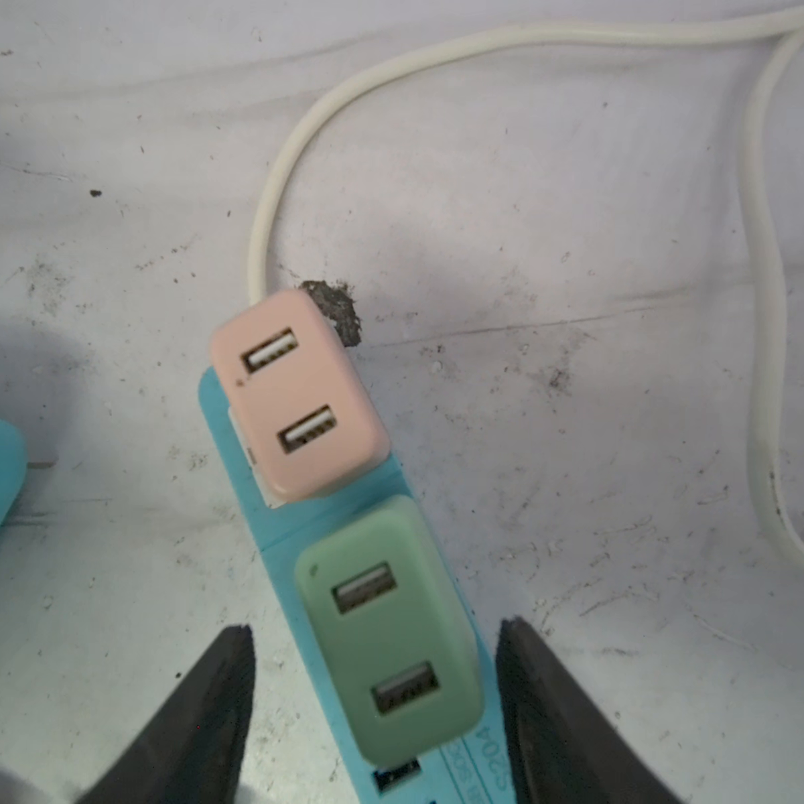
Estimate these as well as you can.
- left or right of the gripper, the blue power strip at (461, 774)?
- Hmm, right.
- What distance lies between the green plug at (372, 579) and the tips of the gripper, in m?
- It's 0.017 meters.
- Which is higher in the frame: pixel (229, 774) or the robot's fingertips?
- In the frame, the robot's fingertips appear higher than pixel (229, 774).
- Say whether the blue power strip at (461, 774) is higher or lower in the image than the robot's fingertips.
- In the image, the blue power strip at (461, 774) appears lower than the robot's fingertips.
